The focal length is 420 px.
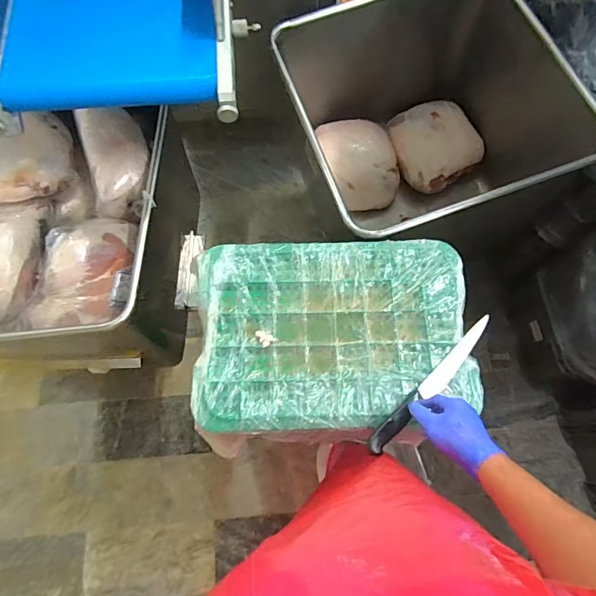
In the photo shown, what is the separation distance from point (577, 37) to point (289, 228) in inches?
42.08

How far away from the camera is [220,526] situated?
1298mm

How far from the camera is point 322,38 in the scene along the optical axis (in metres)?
1.339

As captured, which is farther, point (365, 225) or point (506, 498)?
point (365, 225)

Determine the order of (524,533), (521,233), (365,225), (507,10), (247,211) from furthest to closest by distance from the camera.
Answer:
1. (247,211)
2. (365,225)
3. (521,233)
4. (507,10)
5. (524,533)

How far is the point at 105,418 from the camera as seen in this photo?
143.5cm

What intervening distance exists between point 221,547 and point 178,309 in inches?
28.90

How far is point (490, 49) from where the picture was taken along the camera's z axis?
1.243 m

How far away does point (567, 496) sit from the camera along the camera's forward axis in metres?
1.321

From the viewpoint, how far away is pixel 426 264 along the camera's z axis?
829mm

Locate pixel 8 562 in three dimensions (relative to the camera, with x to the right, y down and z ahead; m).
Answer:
(-0.869, 0.794, 1.268)

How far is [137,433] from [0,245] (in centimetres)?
76.5

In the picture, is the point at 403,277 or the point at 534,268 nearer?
the point at 403,277

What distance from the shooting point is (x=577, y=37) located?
1155 mm

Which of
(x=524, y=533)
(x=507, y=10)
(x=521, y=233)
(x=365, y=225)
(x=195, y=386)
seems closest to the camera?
(x=524, y=533)

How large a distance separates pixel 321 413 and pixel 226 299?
0.900ft

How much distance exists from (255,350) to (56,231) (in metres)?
0.538

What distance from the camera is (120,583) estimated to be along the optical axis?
1.273 meters

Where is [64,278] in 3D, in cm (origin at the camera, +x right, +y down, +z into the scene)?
(-51.7, -4.4, 93.7)

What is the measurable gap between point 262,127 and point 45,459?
4.592 ft

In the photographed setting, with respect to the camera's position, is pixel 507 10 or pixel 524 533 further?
pixel 507 10

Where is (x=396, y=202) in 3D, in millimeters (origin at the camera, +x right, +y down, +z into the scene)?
(345, -333, 1480)

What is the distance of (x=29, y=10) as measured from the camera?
0.788 m
